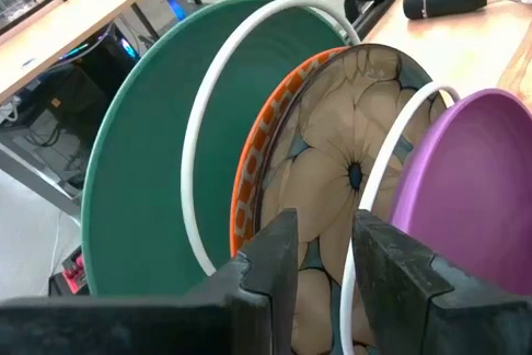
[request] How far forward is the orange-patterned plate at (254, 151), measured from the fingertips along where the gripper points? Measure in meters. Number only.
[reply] 0.069
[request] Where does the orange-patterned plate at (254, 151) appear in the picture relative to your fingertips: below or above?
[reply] above
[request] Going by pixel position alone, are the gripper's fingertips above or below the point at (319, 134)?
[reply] below
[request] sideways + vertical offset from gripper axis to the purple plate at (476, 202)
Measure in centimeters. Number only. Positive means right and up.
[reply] [10.1, -4.1]
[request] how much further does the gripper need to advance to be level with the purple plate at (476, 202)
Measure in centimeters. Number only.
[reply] 9.7
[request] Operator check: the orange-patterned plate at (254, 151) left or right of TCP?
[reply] left
